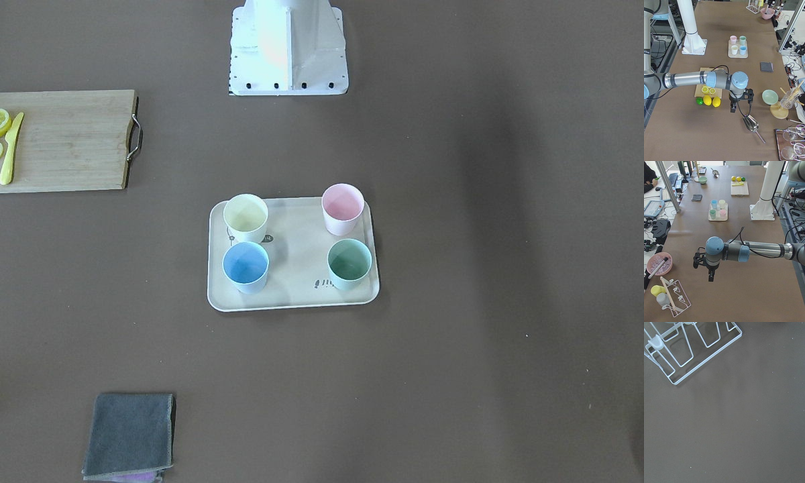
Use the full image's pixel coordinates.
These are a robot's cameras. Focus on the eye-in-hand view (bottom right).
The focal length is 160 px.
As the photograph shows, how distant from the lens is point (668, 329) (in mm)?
441

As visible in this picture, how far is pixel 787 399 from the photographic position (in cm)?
40.7

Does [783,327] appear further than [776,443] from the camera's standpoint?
Yes

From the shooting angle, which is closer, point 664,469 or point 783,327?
point 664,469

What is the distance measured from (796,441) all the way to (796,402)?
0.098m

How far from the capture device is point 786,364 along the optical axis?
419 millimetres

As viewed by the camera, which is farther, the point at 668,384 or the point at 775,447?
the point at 668,384

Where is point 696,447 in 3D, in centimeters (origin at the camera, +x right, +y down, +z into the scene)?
(-6.9, 11.2, 40.0)

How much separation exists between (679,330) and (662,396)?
0.187 m

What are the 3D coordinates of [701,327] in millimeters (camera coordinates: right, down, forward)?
(-63, -204, 439)

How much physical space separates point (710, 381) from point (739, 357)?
100 mm

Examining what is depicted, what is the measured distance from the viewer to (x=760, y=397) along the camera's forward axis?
410 mm

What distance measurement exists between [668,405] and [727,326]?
265 millimetres

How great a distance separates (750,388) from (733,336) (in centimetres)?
14.9

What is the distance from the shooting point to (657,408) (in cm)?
41.6

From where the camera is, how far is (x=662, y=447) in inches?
15.86

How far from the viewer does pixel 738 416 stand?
0.406 m

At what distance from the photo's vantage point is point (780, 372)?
0.417 m

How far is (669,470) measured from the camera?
0.395 meters

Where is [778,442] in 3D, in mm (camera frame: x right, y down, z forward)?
(135, 100, 394)

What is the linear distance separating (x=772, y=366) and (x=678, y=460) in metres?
0.338
